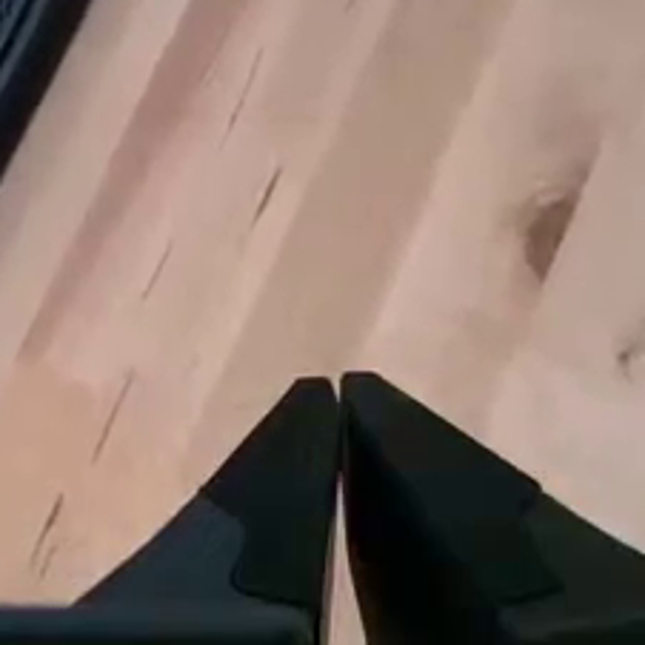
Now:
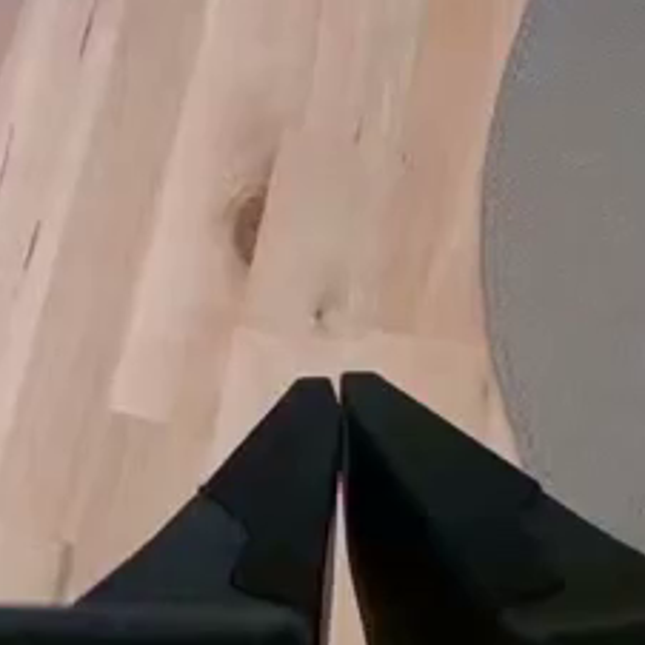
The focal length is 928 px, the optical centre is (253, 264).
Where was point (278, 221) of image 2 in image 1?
[585, 237]
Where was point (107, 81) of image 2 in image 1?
[385, 26]
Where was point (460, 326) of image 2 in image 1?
out of view
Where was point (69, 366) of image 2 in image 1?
[294, 342]
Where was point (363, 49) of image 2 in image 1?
out of view
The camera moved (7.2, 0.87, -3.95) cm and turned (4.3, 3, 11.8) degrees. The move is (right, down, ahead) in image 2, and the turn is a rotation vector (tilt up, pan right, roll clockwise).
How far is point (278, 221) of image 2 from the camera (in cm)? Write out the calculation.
Match in image 1: (585, 237)
Lens distortion: small
Without the rotation = (585, 237) rotated by (-4.3, -3, -11.8) degrees = (526, 245)
Disparity in x = 526 - 278 = 248 px
Pixels from centre = 526 - 253 = 273 px
Depth = (focal length * move right - pixels from centre * move ahead) / disparity = (928 * 7.2 - 273 * (-3.95)) / 248 = (6681.6 - (-1078.35)) / 248 = 7759.95 / 248 = 31.3 cm
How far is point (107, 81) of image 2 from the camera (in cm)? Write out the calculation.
Match in image 1: (385, 26)
Lens distortion: small
Without the rotation = (385, 26) rotated by (-4.3, -3, -11.8) degrees = (291, 83)
Disparity in x = 291 - 107 = 184 px
Pixels from centre = 291 - 253 = 38 px
Depth = (focal length * move right - pixels from centre * move ahead) / disparity = (928 * 7.2 - 38 * (-3.95)) / 184 = (6681.6 - (-150.1)) / 184 = 6831.7 / 184 = 37.1 cm
